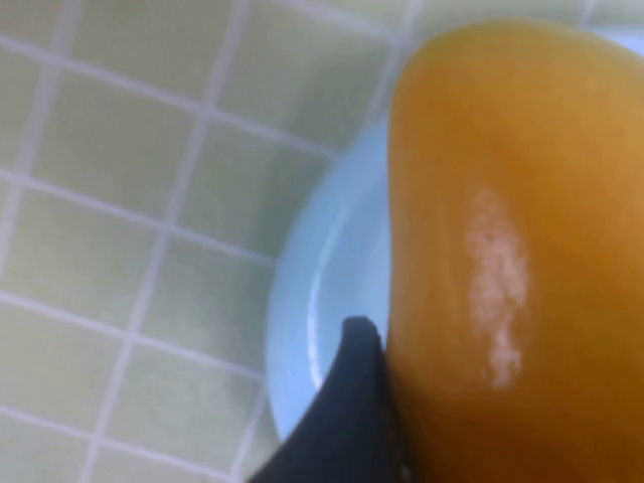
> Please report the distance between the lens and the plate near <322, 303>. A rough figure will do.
about 0.20m
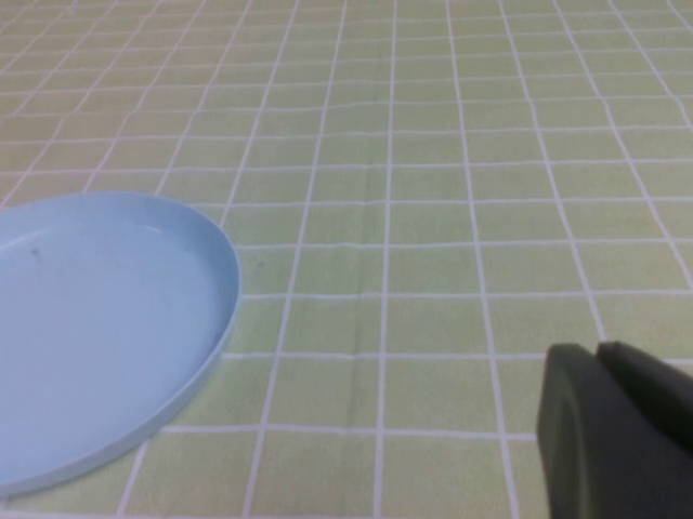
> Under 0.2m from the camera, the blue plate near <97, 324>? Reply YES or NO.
NO
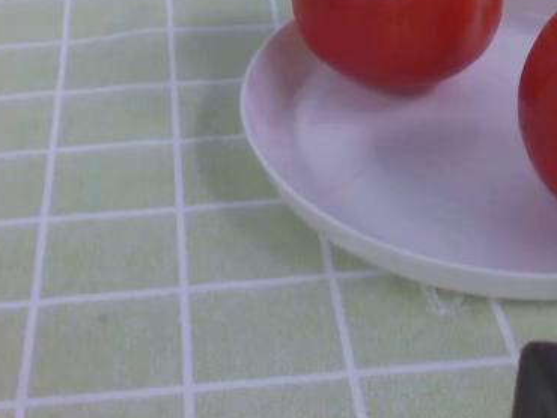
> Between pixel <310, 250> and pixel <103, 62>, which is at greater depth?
pixel <103, 62>
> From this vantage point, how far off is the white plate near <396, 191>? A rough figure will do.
about 0.32m
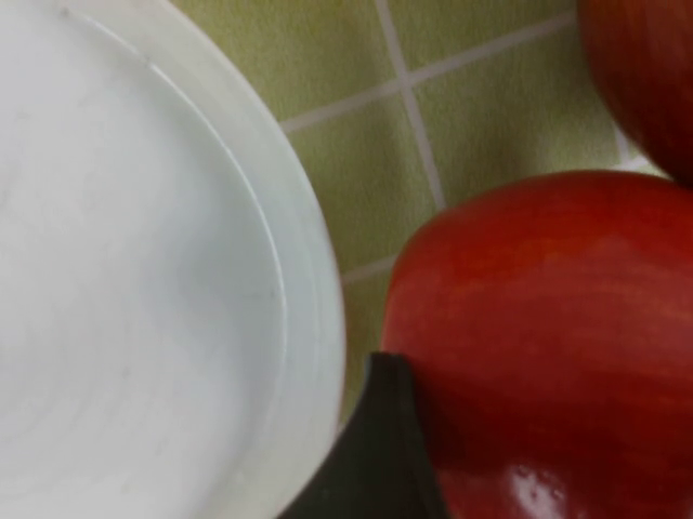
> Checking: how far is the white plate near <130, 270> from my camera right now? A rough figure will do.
about 0.15m
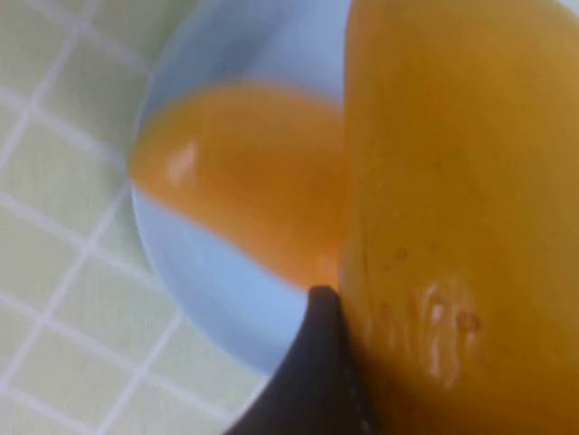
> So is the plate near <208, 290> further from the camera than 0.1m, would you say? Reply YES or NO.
YES
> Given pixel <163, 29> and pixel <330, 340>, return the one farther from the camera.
pixel <163, 29>
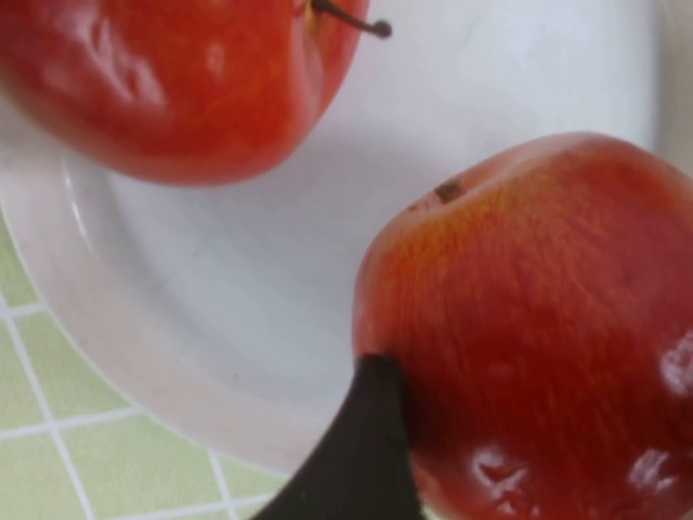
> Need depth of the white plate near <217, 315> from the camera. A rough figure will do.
about 0.19m
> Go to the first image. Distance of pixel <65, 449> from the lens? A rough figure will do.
about 0.22m
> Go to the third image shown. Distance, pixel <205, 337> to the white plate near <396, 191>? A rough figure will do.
about 0.09m
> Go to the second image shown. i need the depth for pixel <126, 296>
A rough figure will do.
about 0.34m
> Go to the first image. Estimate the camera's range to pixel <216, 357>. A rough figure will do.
about 0.21m
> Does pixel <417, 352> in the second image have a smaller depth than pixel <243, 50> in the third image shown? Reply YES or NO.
YES
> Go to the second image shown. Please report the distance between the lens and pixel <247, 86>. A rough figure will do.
about 0.52m
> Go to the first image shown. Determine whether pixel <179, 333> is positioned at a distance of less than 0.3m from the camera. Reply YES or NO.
YES
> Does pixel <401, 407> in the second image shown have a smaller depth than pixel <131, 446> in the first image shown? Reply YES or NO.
NO
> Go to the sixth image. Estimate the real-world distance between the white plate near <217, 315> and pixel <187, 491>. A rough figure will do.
about 0.06m
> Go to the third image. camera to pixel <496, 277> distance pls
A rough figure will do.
about 0.26m
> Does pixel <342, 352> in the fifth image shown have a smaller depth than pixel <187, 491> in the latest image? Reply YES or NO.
YES
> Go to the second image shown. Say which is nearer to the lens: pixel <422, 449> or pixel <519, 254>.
pixel <422, 449>
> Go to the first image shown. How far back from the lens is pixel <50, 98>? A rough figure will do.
about 0.20m
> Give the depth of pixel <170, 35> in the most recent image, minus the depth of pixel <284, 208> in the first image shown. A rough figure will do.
-0.10m
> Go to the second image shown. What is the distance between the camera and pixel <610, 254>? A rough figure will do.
about 0.34m
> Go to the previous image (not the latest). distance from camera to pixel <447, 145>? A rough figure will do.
about 0.08m
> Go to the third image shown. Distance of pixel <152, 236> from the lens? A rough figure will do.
about 0.31m
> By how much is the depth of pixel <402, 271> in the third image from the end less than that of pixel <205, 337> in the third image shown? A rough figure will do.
0.15m
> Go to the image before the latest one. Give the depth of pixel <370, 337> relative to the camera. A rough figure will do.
about 0.09m
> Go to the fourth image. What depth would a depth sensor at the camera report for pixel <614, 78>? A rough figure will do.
about 0.11m
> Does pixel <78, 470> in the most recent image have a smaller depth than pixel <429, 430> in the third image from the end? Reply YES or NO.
NO
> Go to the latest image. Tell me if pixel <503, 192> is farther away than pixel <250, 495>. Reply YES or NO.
NO
